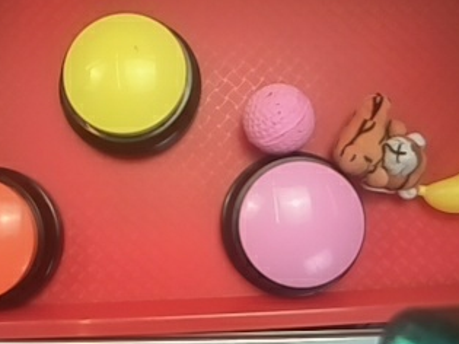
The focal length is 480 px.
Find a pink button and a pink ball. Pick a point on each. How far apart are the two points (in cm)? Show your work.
Pink button: at (296, 220), depth ≈ 26.7 cm
Pink ball: at (279, 118), depth ≈ 26.7 cm
Gap in the image plane ≈ 5.8 cm
Depth gap = 26.7 - 26.7 = 0.0 cm
Distance = √(gap in the image plane² + depth gap²) = √(5.8² + 0.0²) = 5.8 cm
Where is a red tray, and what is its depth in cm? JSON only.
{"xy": [194, 296], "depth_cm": 29.6}
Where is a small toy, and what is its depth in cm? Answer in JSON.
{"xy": [381, 149], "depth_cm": 27.4}
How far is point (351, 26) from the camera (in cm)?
30.3
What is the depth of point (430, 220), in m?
0.296
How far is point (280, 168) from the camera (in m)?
0.270
